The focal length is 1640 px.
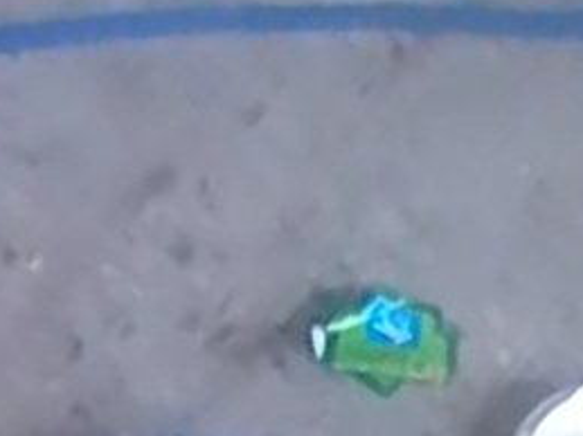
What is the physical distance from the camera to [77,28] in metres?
0.539

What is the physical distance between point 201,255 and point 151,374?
0.133 feet

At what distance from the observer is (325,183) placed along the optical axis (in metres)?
0.523

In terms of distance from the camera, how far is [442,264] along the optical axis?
1.693 ft

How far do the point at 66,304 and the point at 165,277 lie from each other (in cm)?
3.2

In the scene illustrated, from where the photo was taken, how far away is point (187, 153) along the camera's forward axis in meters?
0.525

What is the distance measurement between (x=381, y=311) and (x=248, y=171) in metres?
0.064

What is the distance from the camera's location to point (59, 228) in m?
0.515

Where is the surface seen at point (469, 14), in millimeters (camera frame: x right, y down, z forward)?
(59, -67, 545)

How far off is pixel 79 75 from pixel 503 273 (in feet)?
0.492

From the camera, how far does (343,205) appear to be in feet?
1.707

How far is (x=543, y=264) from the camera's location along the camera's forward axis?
1.692ft

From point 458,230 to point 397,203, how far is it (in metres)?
0.021

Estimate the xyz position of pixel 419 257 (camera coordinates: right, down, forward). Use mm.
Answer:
(40, 12, 516)

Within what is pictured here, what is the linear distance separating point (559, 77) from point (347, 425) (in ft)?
0.441

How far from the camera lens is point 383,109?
532 millimetres

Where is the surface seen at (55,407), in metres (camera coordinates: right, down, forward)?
(-0.072, 0.058, 0.497)

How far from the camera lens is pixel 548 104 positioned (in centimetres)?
53.2
